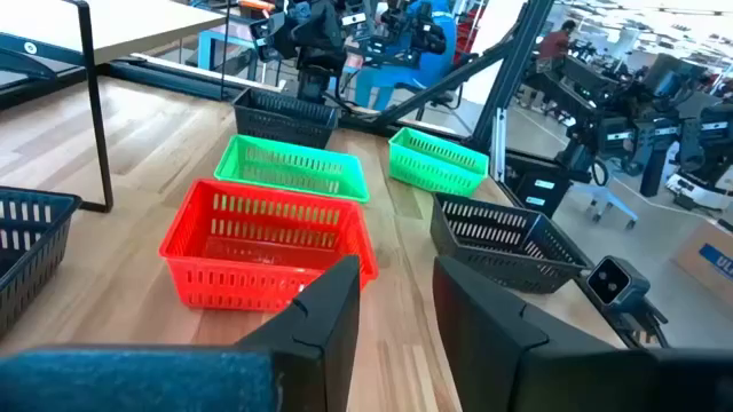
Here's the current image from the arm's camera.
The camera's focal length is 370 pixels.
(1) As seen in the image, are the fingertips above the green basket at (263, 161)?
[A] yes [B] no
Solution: [B]
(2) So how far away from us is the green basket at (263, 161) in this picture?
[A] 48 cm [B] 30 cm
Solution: [A]
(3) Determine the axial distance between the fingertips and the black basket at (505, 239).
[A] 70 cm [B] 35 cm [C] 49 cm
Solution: [B]
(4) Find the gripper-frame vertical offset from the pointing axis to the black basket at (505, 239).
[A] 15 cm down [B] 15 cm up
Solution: [A]
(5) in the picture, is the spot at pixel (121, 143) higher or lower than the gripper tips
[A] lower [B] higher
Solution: [B]
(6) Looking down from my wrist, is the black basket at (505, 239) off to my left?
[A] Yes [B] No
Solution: [B]
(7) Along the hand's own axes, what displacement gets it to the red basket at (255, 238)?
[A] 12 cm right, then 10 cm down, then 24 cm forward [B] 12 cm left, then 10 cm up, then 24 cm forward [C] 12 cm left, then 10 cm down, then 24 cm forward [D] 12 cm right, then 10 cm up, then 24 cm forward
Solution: [C]
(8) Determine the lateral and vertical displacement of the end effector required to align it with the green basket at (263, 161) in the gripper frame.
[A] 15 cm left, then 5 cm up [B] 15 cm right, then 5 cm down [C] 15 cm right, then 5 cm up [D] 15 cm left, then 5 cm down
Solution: [D]
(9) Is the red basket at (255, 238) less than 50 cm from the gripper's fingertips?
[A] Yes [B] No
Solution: [A]
